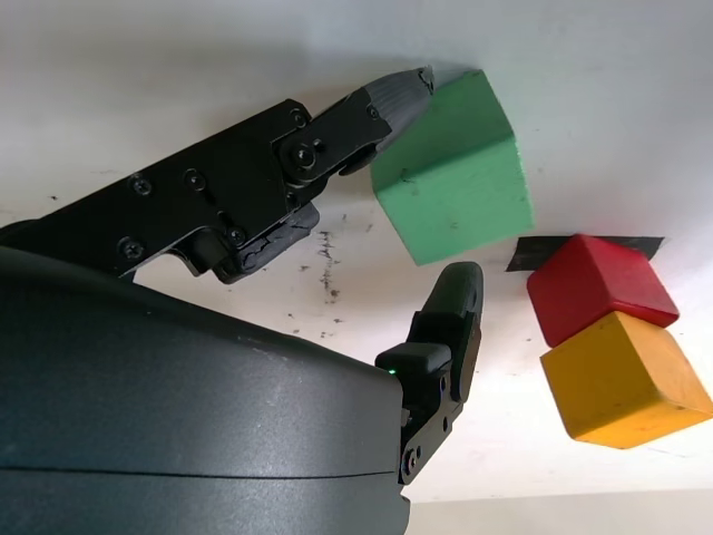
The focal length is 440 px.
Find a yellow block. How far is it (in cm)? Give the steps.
Position in the image: (625, 385)
Opposite edges: (557, 404), (685, 356)
Apparent size = √((685 − 557)² + (404 − 356)²) = 137 px
True size ≈ 6.4 cm
Depth = focal length × true size ÷ apparent size = 440 × 6.4 ÷ 137 = 20.6 cm
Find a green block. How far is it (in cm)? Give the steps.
Position in the image: (449, 184)
Opposite edges: (383, 209), (514, 143)
Apparent size = √((514 − 383)² + (209 − 143)²) = 147 px
True size ≈ 4.8 cm
Depth = focal length × true size ÷ apparent size = 440 × 4.8 ÷ 147 = 14.4 cm
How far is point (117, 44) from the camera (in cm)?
14.8
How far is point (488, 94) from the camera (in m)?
0.154
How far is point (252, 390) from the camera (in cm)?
6.5
